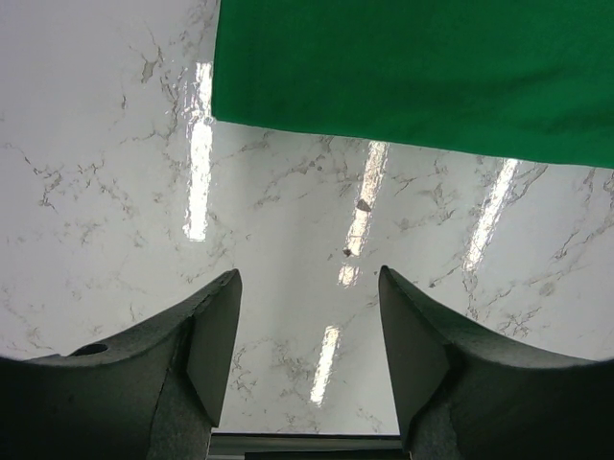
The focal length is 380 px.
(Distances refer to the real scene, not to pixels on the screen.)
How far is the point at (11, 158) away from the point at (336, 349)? That's roughly 240mm.
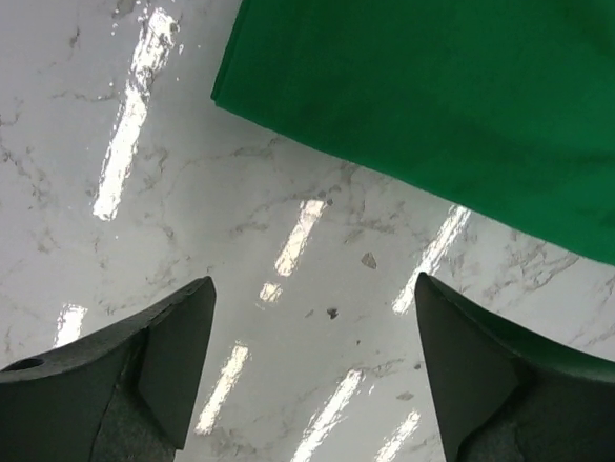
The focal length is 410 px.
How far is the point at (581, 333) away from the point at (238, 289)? That's roughly 215mm.
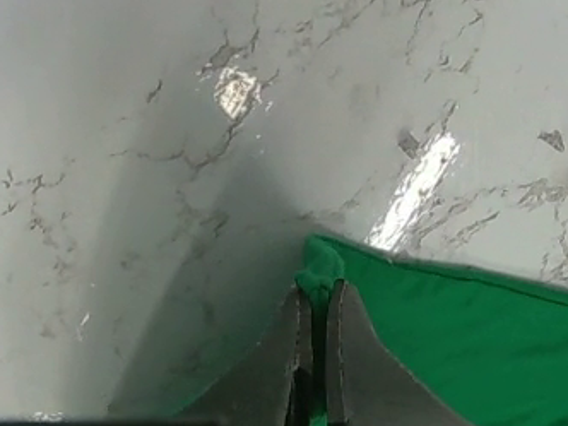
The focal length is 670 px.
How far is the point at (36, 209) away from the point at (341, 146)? That's roughly 95mm.
